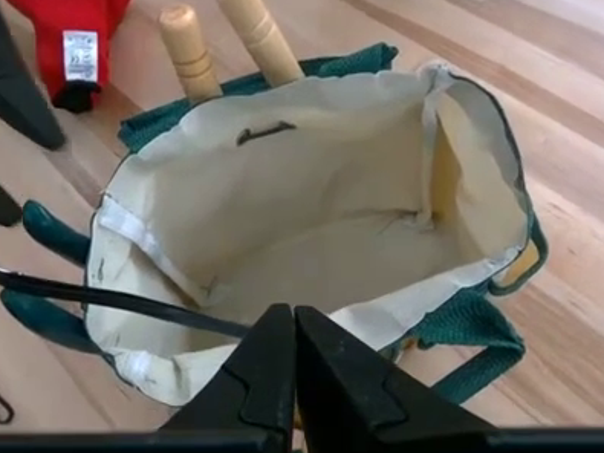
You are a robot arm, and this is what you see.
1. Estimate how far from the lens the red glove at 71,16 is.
15.5 inches.
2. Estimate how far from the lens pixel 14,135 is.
17.0 inches.
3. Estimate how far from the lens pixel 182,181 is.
9.8 inches.
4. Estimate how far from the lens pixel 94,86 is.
15.6 inches.
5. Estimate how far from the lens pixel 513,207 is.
8.0 inches.
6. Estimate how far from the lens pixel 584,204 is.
13.1 inches.
